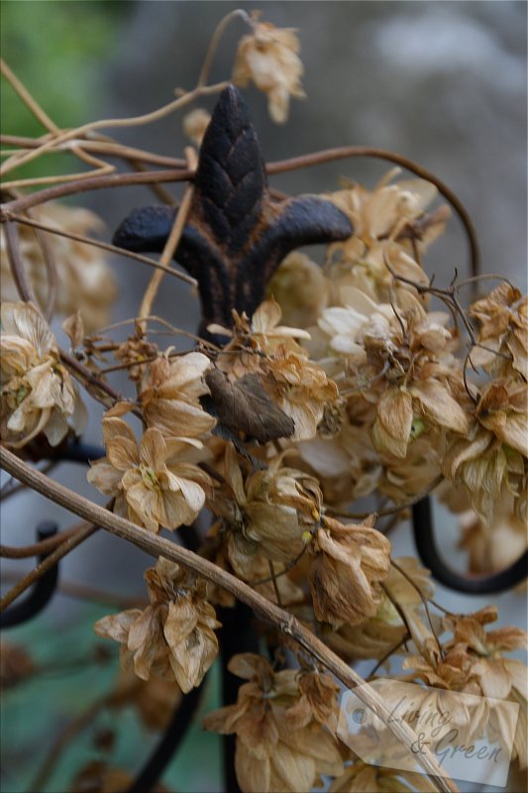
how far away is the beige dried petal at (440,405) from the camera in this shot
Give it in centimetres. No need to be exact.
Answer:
roughly 38 cm
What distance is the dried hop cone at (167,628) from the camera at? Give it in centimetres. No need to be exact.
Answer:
roughly 36 cm
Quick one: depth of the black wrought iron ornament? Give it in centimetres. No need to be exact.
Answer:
roughly 44 cm
